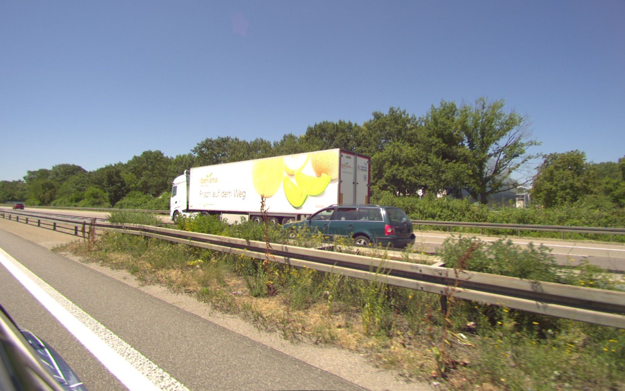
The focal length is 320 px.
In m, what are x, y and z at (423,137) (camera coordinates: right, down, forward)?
(13.12, -6.23, 36.73)

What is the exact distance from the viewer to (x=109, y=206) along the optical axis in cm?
7025

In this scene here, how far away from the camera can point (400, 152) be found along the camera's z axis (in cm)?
1468

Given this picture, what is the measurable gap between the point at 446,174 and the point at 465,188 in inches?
423

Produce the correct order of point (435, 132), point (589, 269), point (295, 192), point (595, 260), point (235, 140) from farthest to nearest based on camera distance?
point (235, 140)
point (435, 132)
point (295, 192)
point (595, 260)
point (589, 269)

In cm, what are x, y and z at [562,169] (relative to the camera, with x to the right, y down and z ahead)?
(3659, -349, 4673)

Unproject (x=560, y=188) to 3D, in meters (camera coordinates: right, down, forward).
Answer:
(35.24, -0.76, 45.21)

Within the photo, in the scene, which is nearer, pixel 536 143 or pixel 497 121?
pixel 536 143

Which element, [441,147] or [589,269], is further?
[441,147]

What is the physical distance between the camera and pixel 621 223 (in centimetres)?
1781

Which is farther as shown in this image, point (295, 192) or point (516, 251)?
point (295, 192)

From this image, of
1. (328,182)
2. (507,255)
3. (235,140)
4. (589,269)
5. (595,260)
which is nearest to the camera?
(507,255)

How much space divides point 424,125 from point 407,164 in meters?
26.6

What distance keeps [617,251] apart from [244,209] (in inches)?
663

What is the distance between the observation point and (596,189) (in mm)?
44381

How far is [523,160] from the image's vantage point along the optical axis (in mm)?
31584

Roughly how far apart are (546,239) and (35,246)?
44.7 feet

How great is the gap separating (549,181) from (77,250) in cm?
5738

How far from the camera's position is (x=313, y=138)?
46780mm

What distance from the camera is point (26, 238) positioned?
12.9 m

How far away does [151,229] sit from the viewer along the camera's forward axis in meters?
8.40

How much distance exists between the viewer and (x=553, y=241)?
2807 mm

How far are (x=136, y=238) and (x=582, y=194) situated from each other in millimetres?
56946
